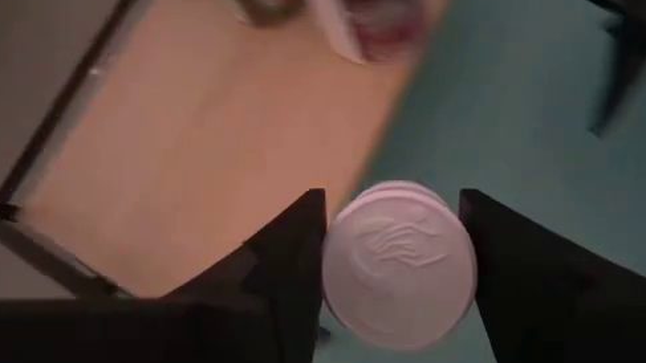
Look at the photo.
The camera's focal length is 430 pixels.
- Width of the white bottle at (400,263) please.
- Approx. 3.1 centimeters
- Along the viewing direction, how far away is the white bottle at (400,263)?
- Approx. 8.3 centimeters
